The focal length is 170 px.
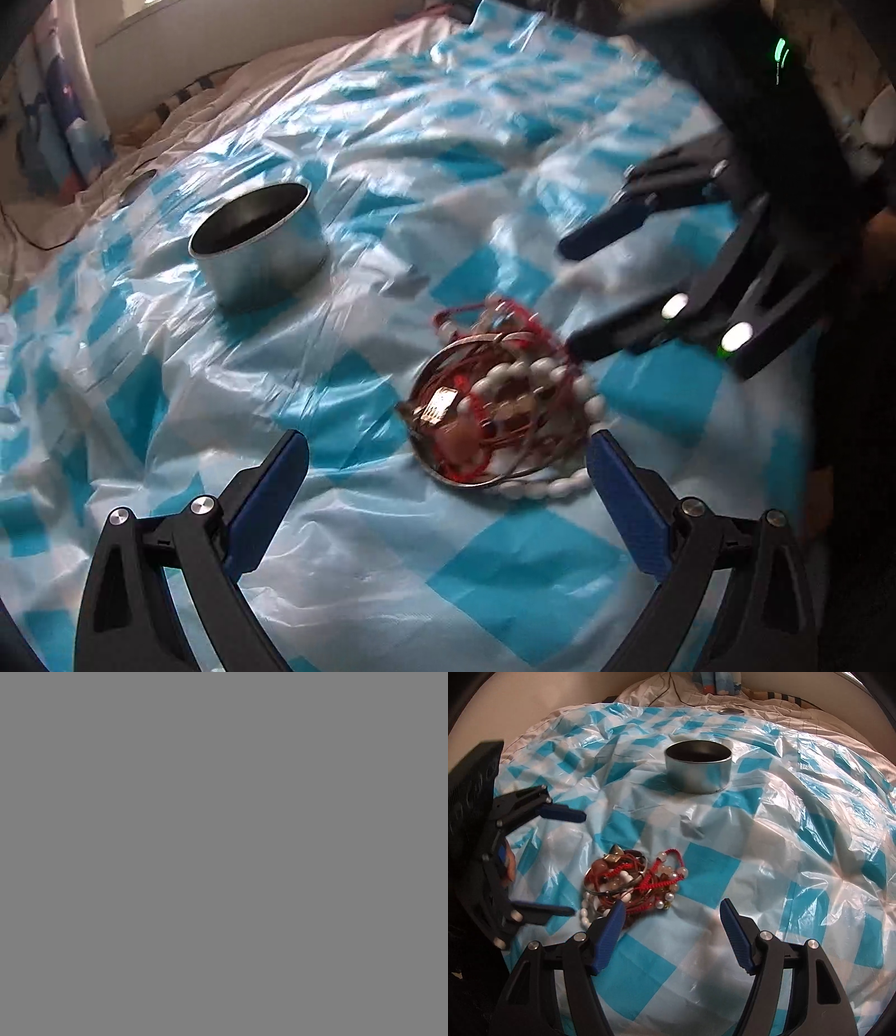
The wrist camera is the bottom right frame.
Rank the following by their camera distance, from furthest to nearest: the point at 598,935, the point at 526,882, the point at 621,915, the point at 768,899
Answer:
1. the point at 526,882
2. the point at 768,899
3. the point at 621,915
4. the point at 598,935

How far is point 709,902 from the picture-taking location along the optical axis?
0.14 meters

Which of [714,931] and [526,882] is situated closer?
[714,931]

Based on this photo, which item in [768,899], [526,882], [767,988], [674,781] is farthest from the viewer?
[674,781]

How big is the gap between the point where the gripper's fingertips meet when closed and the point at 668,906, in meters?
0.01

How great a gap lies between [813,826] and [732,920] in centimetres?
17.0

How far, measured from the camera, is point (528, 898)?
0.15m

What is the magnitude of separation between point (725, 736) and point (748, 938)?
39.3cm

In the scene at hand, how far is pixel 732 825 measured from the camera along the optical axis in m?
0.17

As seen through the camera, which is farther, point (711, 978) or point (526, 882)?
point (526, 882)

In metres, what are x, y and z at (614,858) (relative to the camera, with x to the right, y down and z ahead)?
(-0.057, -0.001, 0.163)

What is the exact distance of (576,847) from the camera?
0.19 m

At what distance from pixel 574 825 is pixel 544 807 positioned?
0.232 feet

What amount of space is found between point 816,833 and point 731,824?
112mm

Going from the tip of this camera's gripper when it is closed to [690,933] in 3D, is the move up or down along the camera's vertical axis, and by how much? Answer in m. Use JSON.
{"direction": "down", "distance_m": 0.019}

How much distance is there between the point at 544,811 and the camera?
138 mm

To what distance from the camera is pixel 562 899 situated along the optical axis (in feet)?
0.49

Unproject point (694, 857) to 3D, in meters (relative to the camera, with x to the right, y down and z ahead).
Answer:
(0.020, -0.003, 0.170)

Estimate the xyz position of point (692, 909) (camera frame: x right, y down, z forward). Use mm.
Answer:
(16, 41, 137)

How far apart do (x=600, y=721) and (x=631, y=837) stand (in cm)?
50.4

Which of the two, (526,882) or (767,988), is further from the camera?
(526,882)

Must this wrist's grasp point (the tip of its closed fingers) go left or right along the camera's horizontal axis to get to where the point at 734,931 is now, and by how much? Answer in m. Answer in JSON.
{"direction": "right", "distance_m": 0.033}

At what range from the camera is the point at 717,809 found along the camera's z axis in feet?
0.62

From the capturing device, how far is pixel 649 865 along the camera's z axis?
17.4 centimetres

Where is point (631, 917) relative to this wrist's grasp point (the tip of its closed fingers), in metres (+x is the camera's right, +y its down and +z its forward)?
(-0.038, 0.014, 0.014)

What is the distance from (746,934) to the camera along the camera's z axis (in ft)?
0.25

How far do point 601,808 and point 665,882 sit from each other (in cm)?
16.1
